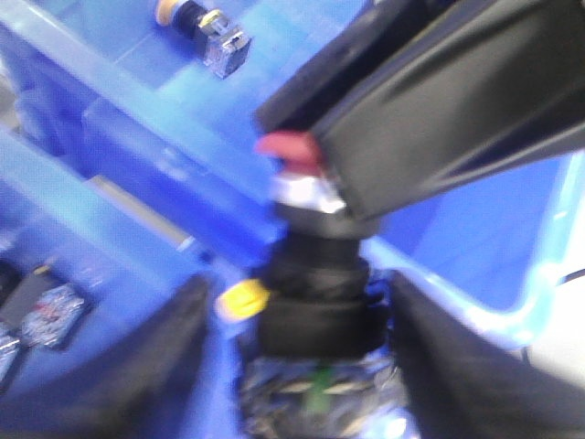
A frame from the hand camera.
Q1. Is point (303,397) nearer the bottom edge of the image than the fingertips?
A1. yes

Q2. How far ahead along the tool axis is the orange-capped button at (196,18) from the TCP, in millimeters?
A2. 306mm

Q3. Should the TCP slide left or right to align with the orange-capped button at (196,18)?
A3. left

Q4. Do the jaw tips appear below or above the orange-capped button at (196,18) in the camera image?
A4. below

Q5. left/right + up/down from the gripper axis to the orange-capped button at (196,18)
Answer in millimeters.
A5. 74mm to the left and 82mm up

